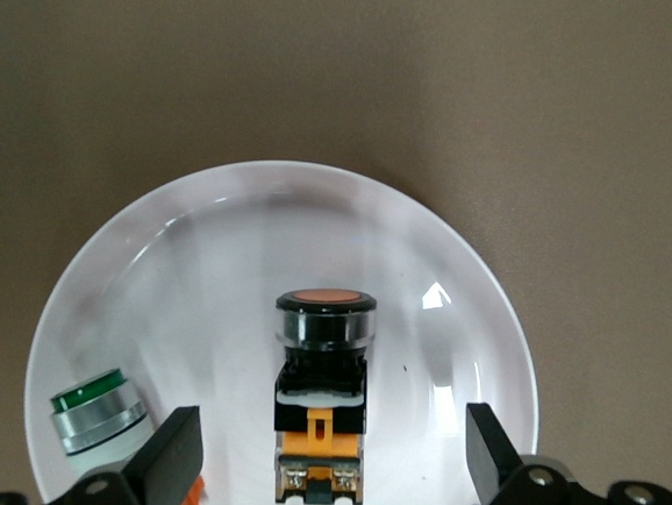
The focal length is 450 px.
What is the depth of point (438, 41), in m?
0.166
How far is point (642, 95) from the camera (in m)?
0.166
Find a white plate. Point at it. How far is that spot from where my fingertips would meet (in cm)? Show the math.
Where the fingertips would meet: at (333, 412), depth ~ 16.4 cm
White plate: at (165, 299), depth ~ 17.4 cm
Forward = object depth - fingertip depth = 17.4 - 16.4 = 1.0 cm
Right of the fingertips ~ -6.6 cm
Down from the fingertips ~ -4.0 cm
Total distance = sqrt(forward**2 + right**2 + down**2) = sqrt(1.0**2 + (-6.6)**2 + (-4.0)**2) = 7.8 cm
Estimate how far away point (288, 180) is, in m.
0.160
